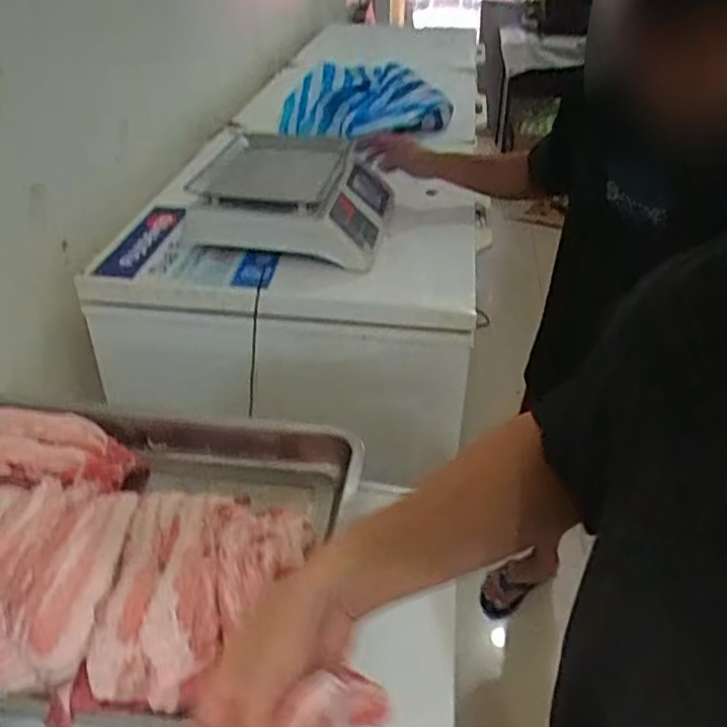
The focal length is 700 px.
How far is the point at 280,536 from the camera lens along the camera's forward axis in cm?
64.0

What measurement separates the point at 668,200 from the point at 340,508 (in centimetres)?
79.1

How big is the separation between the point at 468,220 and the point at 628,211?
0.27m

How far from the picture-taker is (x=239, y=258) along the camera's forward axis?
115.6 centimetres

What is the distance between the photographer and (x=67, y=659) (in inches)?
19.79

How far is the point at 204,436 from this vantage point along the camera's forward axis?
770mm

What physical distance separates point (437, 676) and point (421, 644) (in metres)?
0.03

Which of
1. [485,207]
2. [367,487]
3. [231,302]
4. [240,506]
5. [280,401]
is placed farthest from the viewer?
[485,207]

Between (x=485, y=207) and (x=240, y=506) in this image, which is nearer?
(x=240, y=506)

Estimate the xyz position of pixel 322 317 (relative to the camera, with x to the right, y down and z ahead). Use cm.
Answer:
(-6.4, -7.1, 108.5)

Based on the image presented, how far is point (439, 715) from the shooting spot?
0.56 metres

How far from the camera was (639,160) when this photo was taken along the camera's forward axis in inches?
43.80

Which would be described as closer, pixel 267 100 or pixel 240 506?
pixel 240 506

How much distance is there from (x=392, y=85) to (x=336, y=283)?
589mm

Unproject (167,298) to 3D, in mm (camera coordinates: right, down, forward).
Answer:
(-310, -103, 1107)

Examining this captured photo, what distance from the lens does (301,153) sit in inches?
51.98

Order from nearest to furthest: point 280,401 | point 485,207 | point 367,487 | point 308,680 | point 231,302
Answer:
1. point 308,680
2. point 367,487
3. point 280,401
4. point 231,302
5. point 485,207

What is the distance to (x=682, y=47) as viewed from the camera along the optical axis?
1059mm

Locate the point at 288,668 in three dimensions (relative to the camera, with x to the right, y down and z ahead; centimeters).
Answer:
(-4.5, 18.1, 41.6)

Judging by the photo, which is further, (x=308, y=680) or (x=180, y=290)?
(x=180, y=290)

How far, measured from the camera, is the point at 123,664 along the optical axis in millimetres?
508

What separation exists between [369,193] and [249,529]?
2.618ft

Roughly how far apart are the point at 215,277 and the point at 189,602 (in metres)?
0.69
